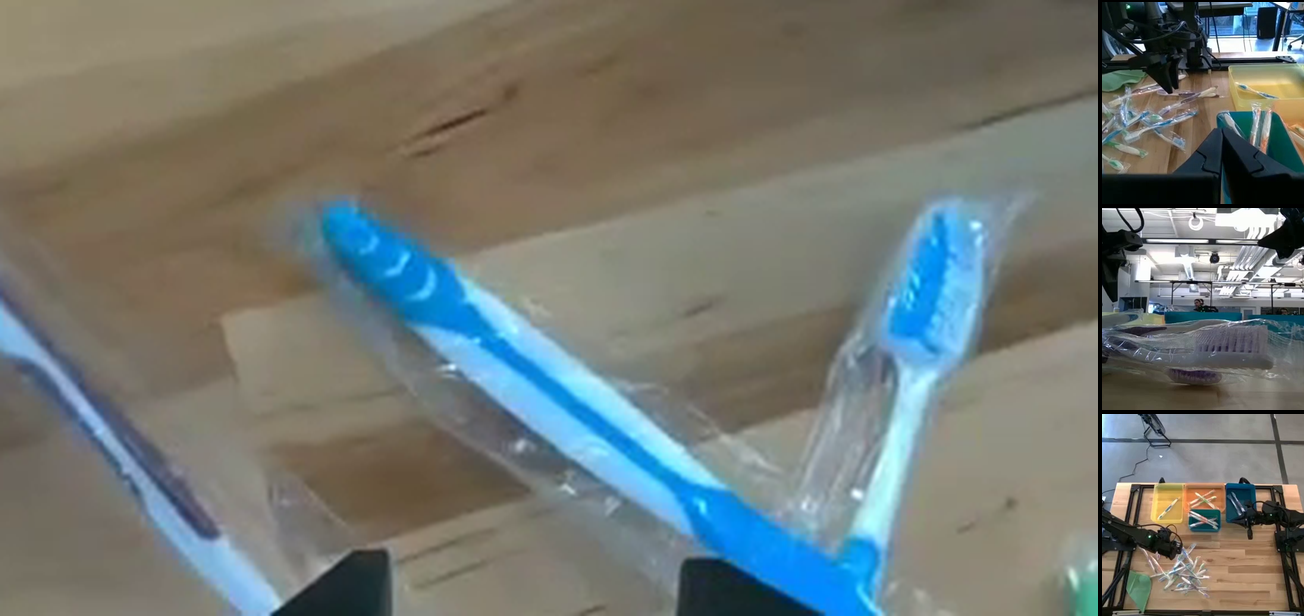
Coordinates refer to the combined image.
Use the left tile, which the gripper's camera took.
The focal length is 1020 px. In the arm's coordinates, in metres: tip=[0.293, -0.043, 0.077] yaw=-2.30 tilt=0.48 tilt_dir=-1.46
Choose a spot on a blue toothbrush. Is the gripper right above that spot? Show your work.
Blue toothbrush: at (588, 438)
Where the gripper would land: (367, 541)
Gap right in the picture: about 0.039 m
Gap up in the picture: about 0.018 m
Picture right, in the arm's axes = (cos(yaw), sin(yaw)) = (cos(-2.30), sin(-2.30)) = (-0.666, -0.746)
Picture up, in the arm's axes = (-sin(yaw), cos(yaw)) = (0.746, -0.666)
Move = gap right * picture right + gap up * picture up = 0.039 * (-0.666, -0.746) + 0.018 * (0.746, -0.666) = (-0.013, -0.041) m
New position = tip + move = (0.293, -0.043) + (-0.013, -0.041) = (0.280, -0.084) m
Length of the move = sqrt((-0.013)^2 + (-0.041)^2) = 0.043 m
Lined up (within 0.02 m)? 0.043 >= 0.02, so no
